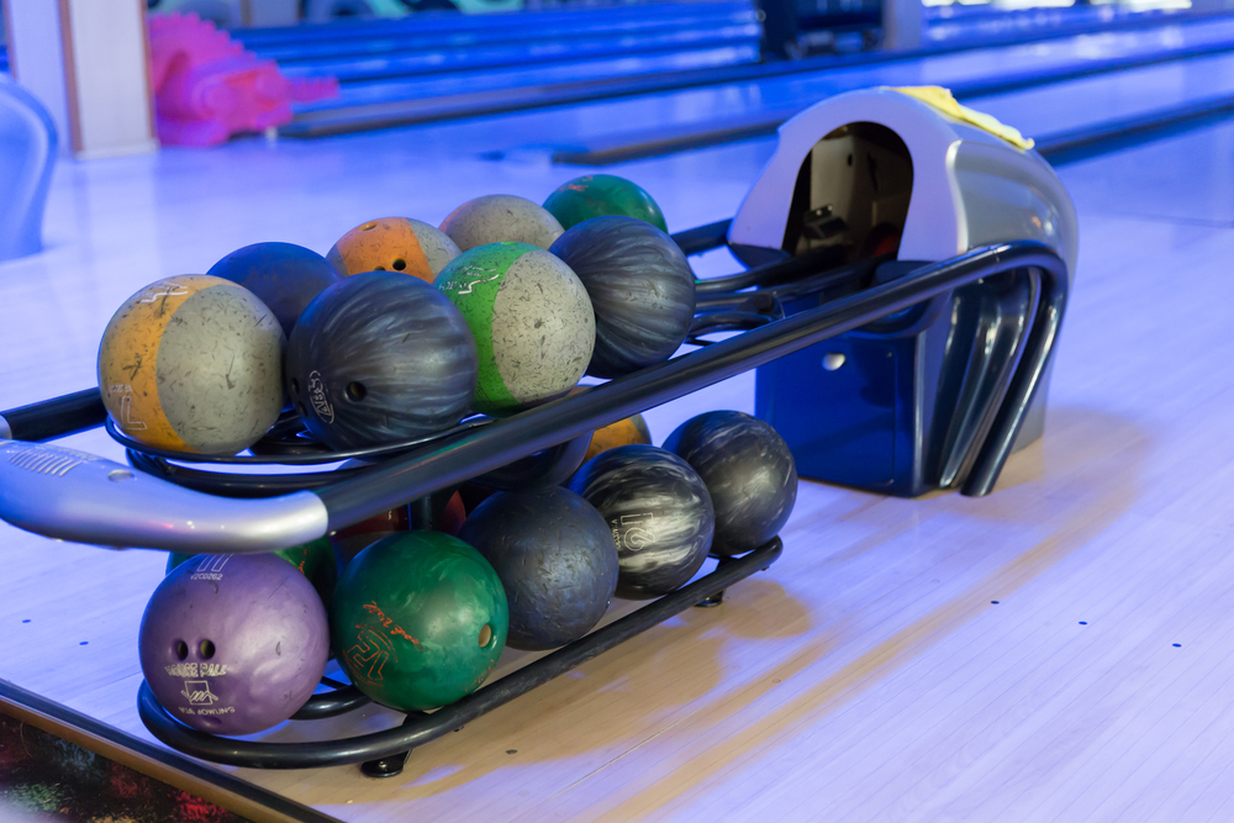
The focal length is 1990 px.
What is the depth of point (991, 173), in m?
3.302
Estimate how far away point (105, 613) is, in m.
2.891
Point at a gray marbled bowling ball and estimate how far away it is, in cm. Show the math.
Position in the image: (379, 360)
Opposite edges: (285, 378), (473, 343)
Size in the image = sqrt((473 - 285)^2 + (378 - 343)^2) = 191 px
True size ≈ 22.1 cm
Distance = focal length * true size / size in the image = 1990 * 22.1 / 191 = 230.3 cm
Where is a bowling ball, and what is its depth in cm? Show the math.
Position in the image: (235, 643)
Opposite edges: (143, 668), (323, 618)
Size in the image = sqrt((323 - 143)^2 + (668 - 618)^2) = 187 px
True size ≈ 22.1 cm
Distance = focal length * true size / size in the image = 1990 * 22.1 / 187 = 235.2 cm
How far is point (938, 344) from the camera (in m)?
3.298
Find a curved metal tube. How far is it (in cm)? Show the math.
Position in the image: (453, 711)
Opposite edges: (162, 740), (779, 553)
Size in the image = sqrt((779 - 162)^2 + (740 - 553)^2) = 645 px
True size ≈ 78.4 cm
Distance = focal length * true size / size in the image = 1990 * 78.4 / 645 = 241.9 cm
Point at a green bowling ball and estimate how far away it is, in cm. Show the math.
Position in the image: (418, 620)
Opposite edges: (384, 705), (453, 537)
Size in the image = sqrt((453 - 384)^2 + (705 - 537)^2) = 182 px
True size ≈ 22.1 cm
Distance = focal length * true size / size in the image = 1990 * 22.1 / 182 = 241.6 cm
